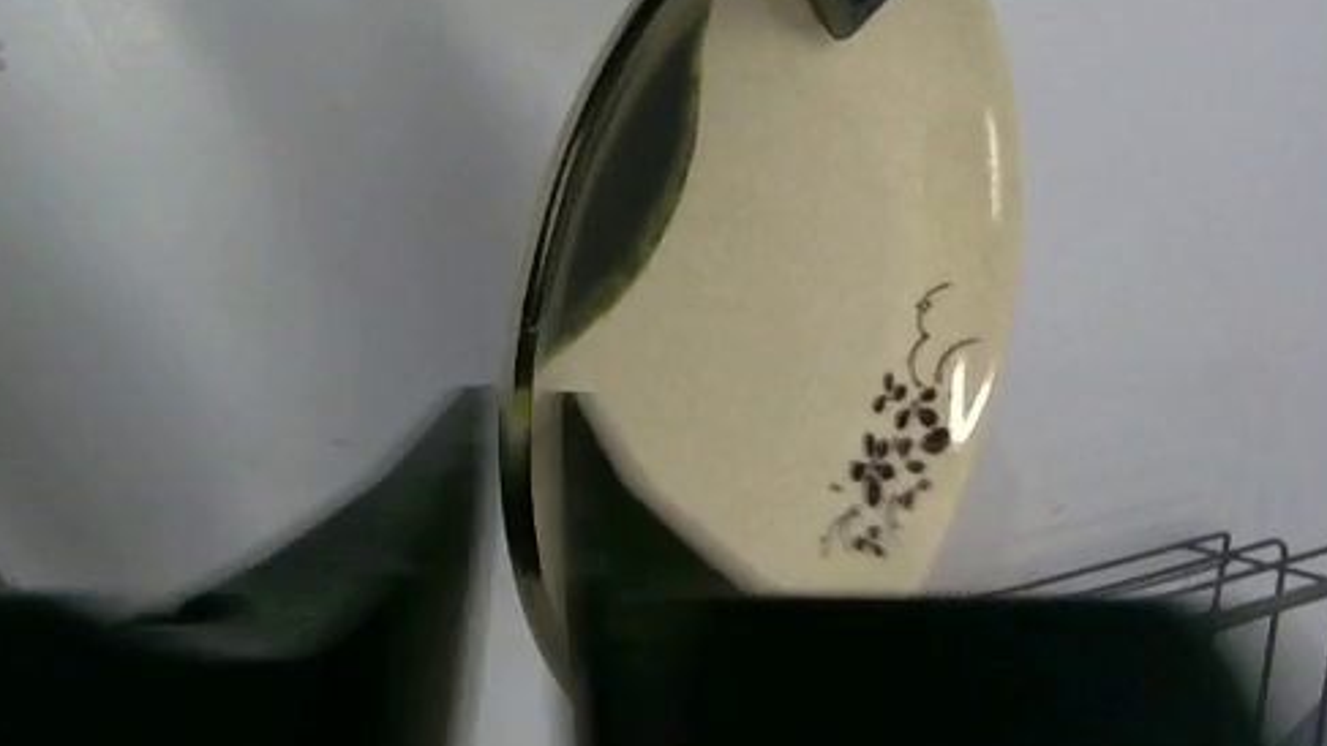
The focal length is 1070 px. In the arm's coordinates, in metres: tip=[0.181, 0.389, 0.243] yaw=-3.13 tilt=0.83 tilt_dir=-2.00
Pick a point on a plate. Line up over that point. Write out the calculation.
Plate: at (826, 401)
Where the gripper would land: (256, 246)
Error right in the picture ≈ 0.096 m
Error up in the picture ≈ -0.021 m
Picture right, in the arm's axes = (cos(yaw), sin(yaw)) = (cos(-3.13), sin(-3.13)) = (-1.000, -0.012)
Picture up, in the arm's axes = (-sin(yaw), cos(yaw)) = (0.012, -1.000)
Move = error right · picture right + error up · picture up = 0.096 · (-1.000, -0.012) + (-0.021) · (0.012, -1.000) = (-0.096, 0.020) m
Target = tip + move = (0.181, 0.389) + (-0.096, 0.020) = (0.085, 0.409) m
Length of the move = √((-0.096)² + 0.020²) = 0.098 m
Lined up before the move (within 0.02 m)? 0.098 ≥ 0.02, so no
